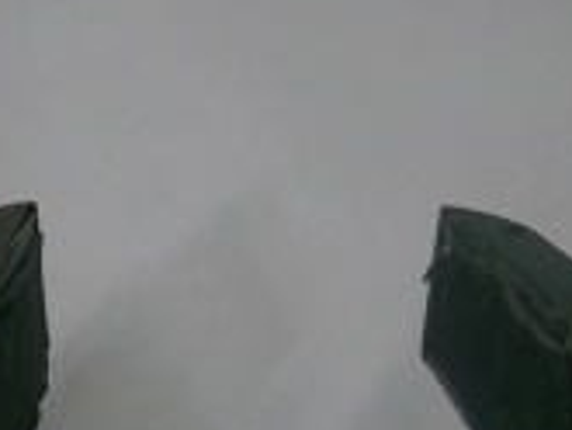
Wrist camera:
The spot at (552, 147) lies at roughly 19 centimetres from the camera.
The vector from the spot at (171, 116) to the spot at (331, 306) has a length of 5 centimetres.
Measured from the camera, the spot at (331, 306) is 15 centimetres away.
Behind the spot at (78, 275), at a greater camera distance, sits the spot at (351, 140), by 3 centimetres.
